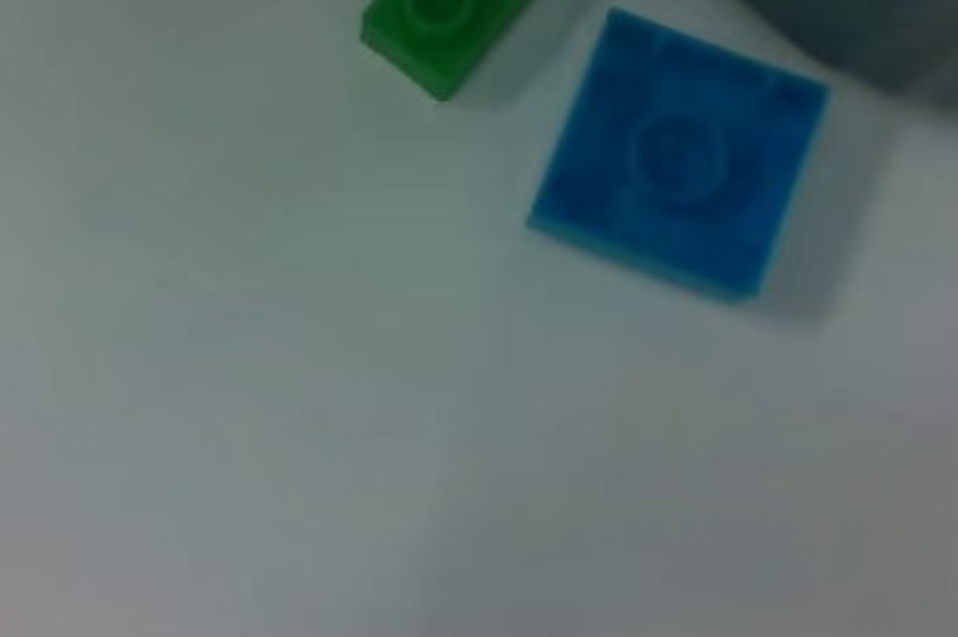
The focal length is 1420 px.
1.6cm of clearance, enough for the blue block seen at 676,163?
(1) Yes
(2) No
2

